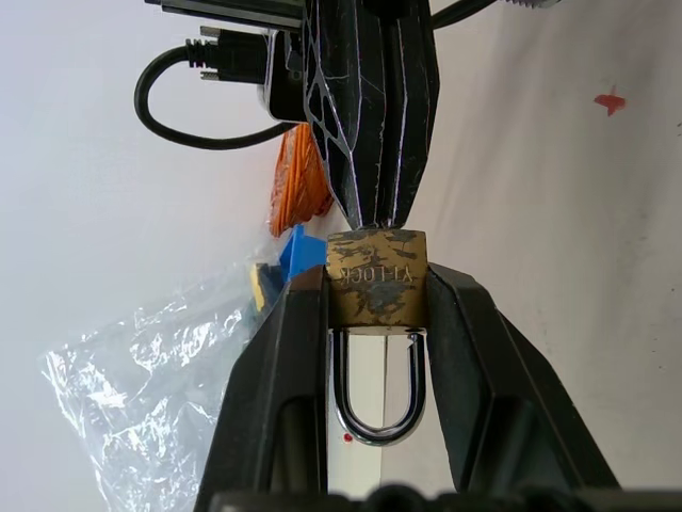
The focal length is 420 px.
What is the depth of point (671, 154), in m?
0.128
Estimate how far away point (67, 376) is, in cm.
53.2
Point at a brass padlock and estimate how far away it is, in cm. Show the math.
Position in the image: (376, 281)
Edge pixels: (376, 325), (377, 229)
Apparent span = sqrt((377 - 376)^2 + (325 - 229)^2) = 96 px
True span: about 2.2 cm
Distance = focal length * true span / apparent span = 420 * 2.2 / 96 = 9.6 cm
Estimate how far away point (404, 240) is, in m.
0.096
